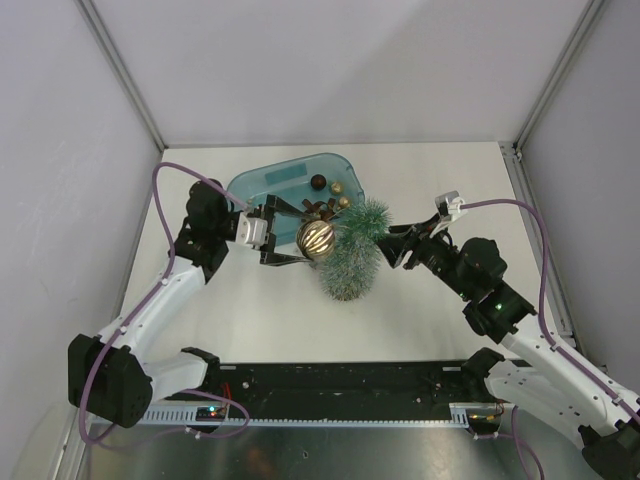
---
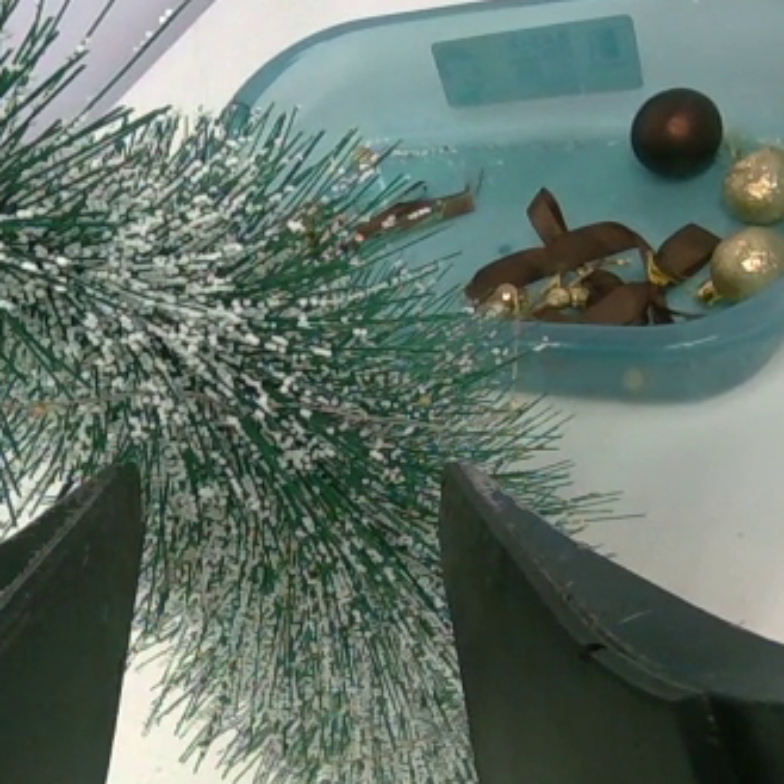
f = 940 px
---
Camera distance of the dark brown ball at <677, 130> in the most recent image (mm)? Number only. 498
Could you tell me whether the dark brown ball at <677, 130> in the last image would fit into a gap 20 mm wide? Nope
